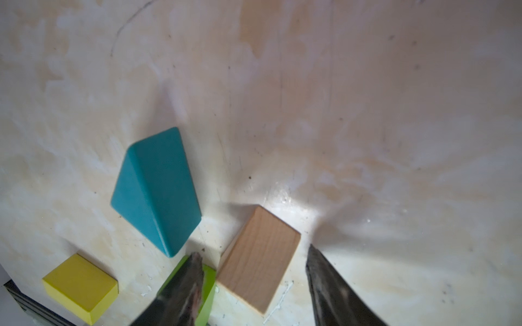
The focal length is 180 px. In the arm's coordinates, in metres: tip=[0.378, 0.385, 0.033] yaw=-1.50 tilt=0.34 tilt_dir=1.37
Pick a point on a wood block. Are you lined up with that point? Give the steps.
Wood block: pixel (258, 259)
Spot straight below the gripper: (255, 260)
Error right in the image ~ 0.004 m
Error up in the image ~ 0.011 m
Image right, in the arm's axes = (cos(yaw), sin(yaw)) = (cos(-1.50), sin(-1.50)) = (0.071, -0.997)
Image up, in the arm's axes = (-sin(yaw), cos(yaw)) = (0.997, 0.071)
Move = error right * image right + error up * image up = 0.004 * (0.071, -0.997) + 0.011 * (0.997, 0.071) = (0.011, -0.003) m
Target = tip + move = (0.378, 0.385) + (0.011, -0.003) = (0.389, 0.382) m
Length of the move = sqrt(0.011**2 + (-0.003)**2) = 0.011 m
Lined up (within 0.02 m)? 0.011 < 0.02, so yes
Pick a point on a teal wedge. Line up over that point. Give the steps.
Teal wedge: pixel (158, 191)
Spot straight below the gripper: (255, 260)
Error right in the image ~ -0.043 m
Error up in the image ~ 0.037 m
Image right, in the arm's axes = (cos(yaw), sin(yaw)) = (cos(-1.50), sin(-1.50)) = (0.071, -0.997)
Image up, in the arm's axes = (-sin(yaw), cos(yaw)) = (0.997, 0.071)
Move = error right * image right + error up * image up = -0.043 * (0.071, -0.997) + 0.037 * (0.997, 0.071) = (0.034, 0.045) m
Target = tip + move = (0.378, 0.385) + (0.034, 0.045) = (0.412, 0.430) m
Length of the move = sqrt(0.034**2 + 0.045**2) = 0.056 m
Lined up before moving (within 0.02 m)? 0.056 >= 0.02, so no
